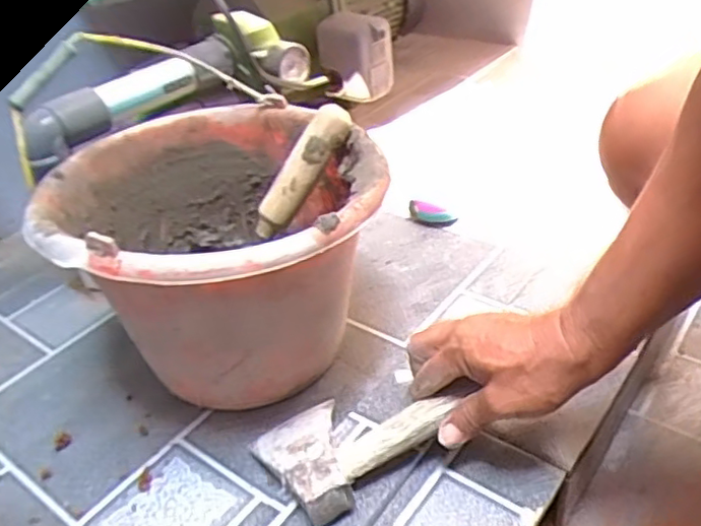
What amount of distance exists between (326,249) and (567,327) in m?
0.17

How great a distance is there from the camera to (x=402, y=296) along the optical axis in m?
0.70

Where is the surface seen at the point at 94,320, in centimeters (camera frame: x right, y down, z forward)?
(-27.4, 6.2, 70.4)

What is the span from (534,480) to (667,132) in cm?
28.2

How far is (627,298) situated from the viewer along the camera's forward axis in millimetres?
409

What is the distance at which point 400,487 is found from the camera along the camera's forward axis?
502 mm

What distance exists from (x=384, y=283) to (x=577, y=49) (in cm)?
63.7

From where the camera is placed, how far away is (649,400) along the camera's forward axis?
641mm

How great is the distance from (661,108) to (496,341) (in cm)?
22.4

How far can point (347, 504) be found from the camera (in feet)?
1.54

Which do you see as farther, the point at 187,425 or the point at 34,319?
the point at 34,319

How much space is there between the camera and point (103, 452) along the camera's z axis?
56.5cm

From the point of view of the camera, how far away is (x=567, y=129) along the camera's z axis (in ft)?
3.80

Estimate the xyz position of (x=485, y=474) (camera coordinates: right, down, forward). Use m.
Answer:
(0.103, 0.163, 0.504)

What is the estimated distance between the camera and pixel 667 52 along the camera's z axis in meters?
1.15

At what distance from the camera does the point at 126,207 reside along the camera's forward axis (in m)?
0.64

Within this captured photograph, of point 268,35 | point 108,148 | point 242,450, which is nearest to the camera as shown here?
point 242,450

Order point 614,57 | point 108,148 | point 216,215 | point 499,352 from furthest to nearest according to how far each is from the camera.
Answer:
point 614,57 → point 216,215 → point 108,148 → point 499,352

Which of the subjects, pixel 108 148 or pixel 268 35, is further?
pixel 268 35

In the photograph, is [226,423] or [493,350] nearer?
[493,350]

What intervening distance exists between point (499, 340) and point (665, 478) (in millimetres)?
252

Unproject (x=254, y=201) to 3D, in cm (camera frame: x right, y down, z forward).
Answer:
(-10.1, -6.5, 69.1)

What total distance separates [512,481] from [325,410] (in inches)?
6.25
